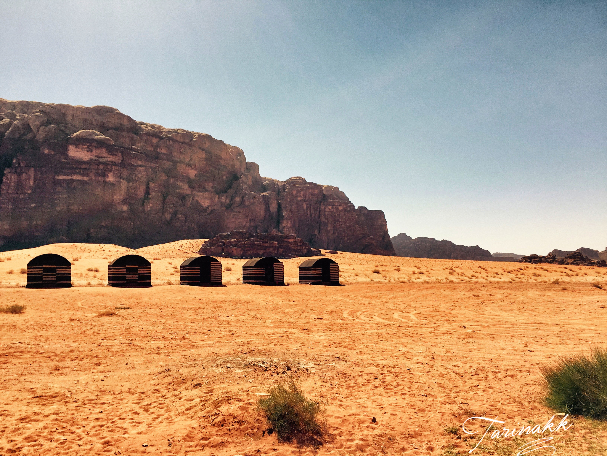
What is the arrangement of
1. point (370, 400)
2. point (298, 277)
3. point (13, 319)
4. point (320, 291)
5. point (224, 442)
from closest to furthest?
point (224, 442) → point (370, 400) → point (13, 319) → point (320, 291) → point (298, 277)

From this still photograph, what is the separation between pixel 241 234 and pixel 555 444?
2384 inches

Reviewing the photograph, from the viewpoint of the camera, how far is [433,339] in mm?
10695

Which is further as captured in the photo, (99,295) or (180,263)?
(180,263)

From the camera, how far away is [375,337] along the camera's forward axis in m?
11.2

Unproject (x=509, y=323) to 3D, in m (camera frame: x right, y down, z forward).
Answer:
(8.32, 3.84, 13.52)

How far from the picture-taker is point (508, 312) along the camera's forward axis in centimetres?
1670

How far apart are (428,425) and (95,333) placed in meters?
10.8

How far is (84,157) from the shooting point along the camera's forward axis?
3027 inches

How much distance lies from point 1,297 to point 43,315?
297 inches

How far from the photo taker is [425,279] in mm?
37750

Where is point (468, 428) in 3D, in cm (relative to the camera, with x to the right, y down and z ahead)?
(243, 295, 493)

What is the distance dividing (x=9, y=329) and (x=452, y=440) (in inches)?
539

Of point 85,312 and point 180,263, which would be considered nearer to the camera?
point 85,312

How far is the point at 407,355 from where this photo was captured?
881 centimetres

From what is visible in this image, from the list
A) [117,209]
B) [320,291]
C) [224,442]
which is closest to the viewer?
[224,442]

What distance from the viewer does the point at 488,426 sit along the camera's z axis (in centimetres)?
497

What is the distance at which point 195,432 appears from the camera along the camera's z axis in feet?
15.7

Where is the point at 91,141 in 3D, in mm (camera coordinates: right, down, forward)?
(-49288, -19987, 77812)

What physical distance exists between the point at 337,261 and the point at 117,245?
4754cm

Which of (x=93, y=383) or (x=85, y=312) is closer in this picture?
(x=93, y=383)

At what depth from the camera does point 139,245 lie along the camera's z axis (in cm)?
7775

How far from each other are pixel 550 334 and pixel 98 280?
31328 millimetres
